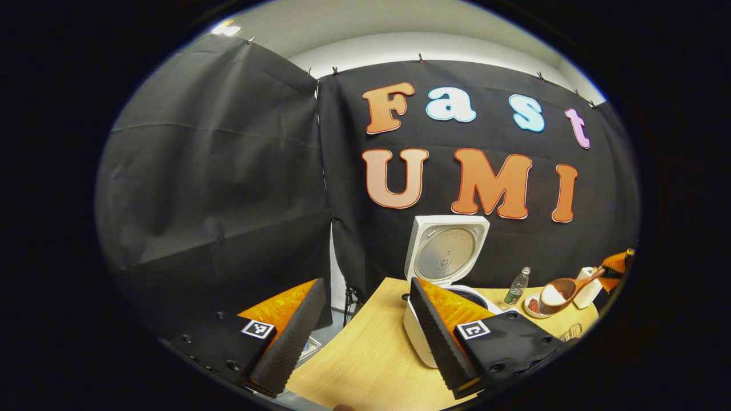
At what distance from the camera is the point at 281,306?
9.4 cm

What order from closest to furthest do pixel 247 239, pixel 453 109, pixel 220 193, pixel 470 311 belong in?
pixel 470 311
pixel 220 193
pixel 247 239
pixel 453 109

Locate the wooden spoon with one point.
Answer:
(557, 292)

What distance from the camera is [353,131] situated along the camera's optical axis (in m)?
0.89

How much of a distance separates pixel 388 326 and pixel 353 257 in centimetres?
62.5

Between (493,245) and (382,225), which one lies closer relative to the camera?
(493,245)

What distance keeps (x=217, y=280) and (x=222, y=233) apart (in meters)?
0.18

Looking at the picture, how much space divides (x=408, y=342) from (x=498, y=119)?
1.02m

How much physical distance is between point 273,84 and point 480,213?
1.15 m

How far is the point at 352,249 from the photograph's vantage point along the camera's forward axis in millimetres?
1070

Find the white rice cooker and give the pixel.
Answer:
(415, 333)

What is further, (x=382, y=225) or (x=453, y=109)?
(x=382, y=225)

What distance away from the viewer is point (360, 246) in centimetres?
108.2

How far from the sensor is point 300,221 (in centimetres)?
79.6

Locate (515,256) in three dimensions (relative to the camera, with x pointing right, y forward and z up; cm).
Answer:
(68.2, 59.2, -24.7)

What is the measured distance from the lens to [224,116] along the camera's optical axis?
1.386ft

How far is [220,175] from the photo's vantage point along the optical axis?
0.45 meters

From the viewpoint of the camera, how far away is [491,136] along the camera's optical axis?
58.5 centimetres

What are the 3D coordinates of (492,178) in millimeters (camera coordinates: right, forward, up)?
(519, 607, 134)
